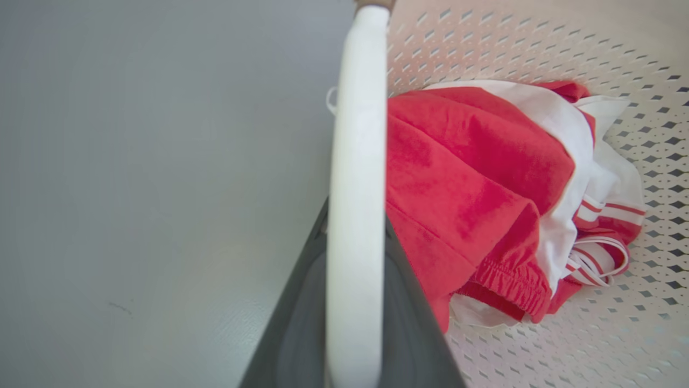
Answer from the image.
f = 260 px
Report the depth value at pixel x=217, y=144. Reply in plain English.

The photo places pixel x=217, y=144 at a depth of 22.1 centimeters.

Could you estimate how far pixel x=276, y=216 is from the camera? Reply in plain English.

In camera coordinates, pixel x=276, y=216 has a depth of 22.3 centimeters.

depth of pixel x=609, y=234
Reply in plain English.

Pixel x=609, y=234 appears at a camera distance of 19.9 centimeters.

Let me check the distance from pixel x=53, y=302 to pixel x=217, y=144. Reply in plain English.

distance from pixel x=53, y=302 to pixel x=217, y=144 is roughly 17.6 centimeters

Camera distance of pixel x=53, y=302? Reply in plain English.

The z-distance from the camera to pixel x=53, y=302 is 19.0 centimeters.

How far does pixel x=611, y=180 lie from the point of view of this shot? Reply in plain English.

The camera depth at pixel x=611, y=180 is 19.7 centimeters.

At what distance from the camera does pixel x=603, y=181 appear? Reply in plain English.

The z-distance from the camera to pixel x=603, y=181 is 19.3 centimeters.

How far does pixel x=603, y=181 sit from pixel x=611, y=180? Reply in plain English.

The 3D distance between pixel x=611, y=180 and pixel x=603, y=181 comes to 1.2 centimeters.

